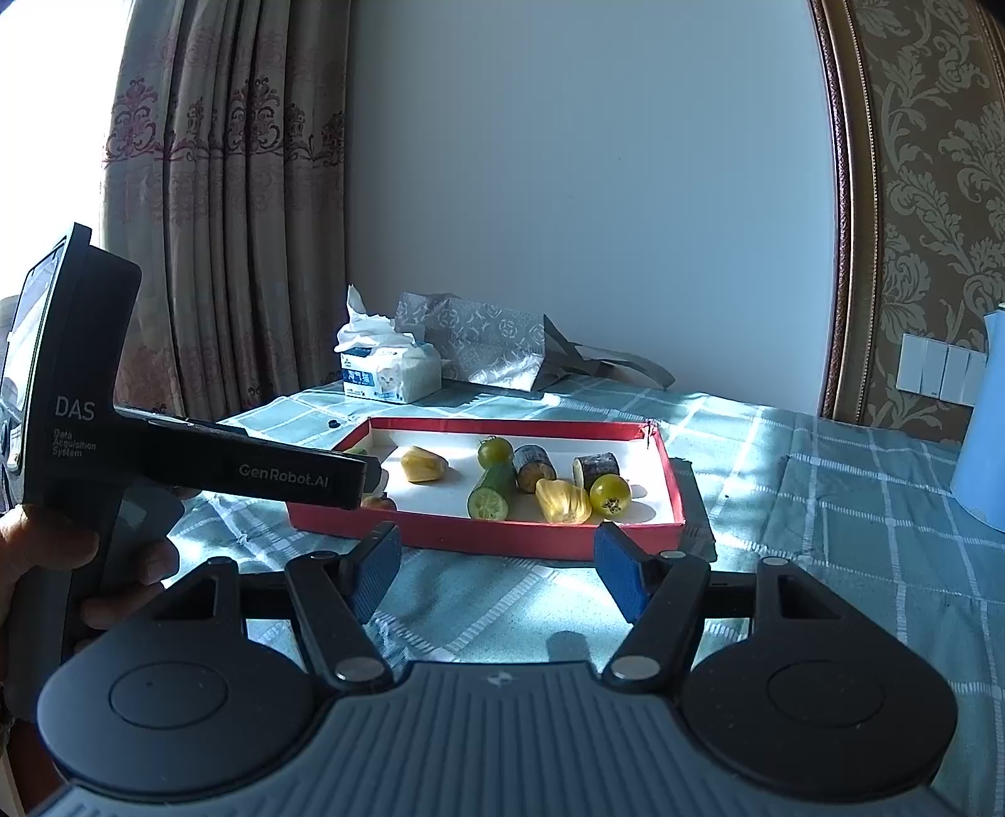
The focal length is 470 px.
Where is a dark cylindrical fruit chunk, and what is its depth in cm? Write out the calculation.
Position in the image: (588, 469)
Opposite edges: (573, 476), (619, 466)
Size in pixels = √((619 - 573)² + (476 - 466)²) = 47 px
Actual size ≈ 4.1 cm
Distance from the camera = focal length · actual size / size in pixels = 470 · 4.1 / 47 = 41.0 cm
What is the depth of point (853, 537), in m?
0.313
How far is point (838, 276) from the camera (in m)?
0.555
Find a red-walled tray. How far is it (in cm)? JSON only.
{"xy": [521, 534], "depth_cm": 32.5}
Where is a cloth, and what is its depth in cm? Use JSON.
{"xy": [856, 503], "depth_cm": 36.2}
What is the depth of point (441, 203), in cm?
107.1
